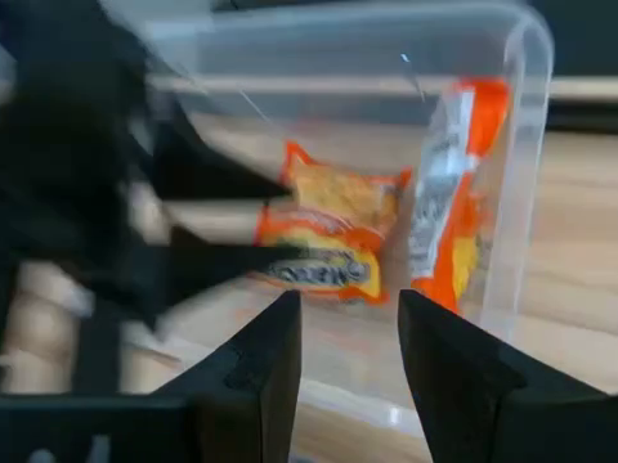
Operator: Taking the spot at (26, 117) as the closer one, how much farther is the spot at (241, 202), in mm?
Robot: About 89 millimetres further away.
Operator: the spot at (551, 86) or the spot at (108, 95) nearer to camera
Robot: I'd say the spot at (108, 95).
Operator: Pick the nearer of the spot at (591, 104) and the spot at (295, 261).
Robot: It's the spot at (295, 261).
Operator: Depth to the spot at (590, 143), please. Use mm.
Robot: It's about 288 millimetres away.
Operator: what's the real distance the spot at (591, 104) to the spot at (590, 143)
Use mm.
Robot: It's about 26 millimetres.
